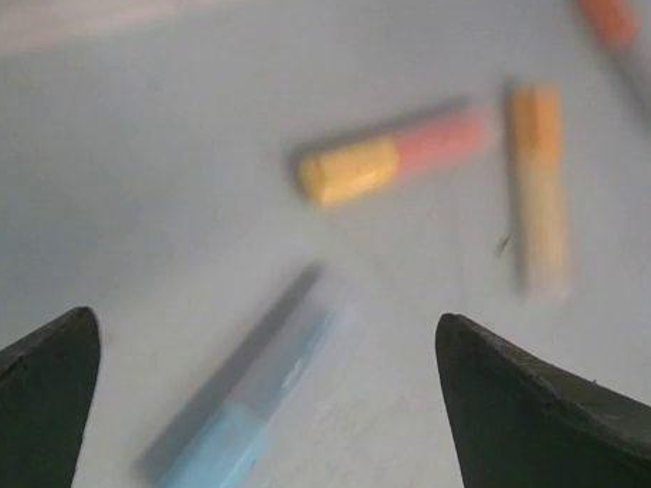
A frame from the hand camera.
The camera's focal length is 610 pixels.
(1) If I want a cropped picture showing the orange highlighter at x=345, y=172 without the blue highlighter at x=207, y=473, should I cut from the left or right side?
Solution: Left.
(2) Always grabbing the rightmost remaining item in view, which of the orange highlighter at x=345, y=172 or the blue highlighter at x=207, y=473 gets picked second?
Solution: The blue highlighter.
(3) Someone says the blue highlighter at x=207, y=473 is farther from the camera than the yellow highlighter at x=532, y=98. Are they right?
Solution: No.
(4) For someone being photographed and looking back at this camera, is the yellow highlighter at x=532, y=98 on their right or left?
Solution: Left.
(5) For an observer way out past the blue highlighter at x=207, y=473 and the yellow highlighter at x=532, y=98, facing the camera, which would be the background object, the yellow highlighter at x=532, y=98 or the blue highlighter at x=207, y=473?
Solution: The blue highlighter.
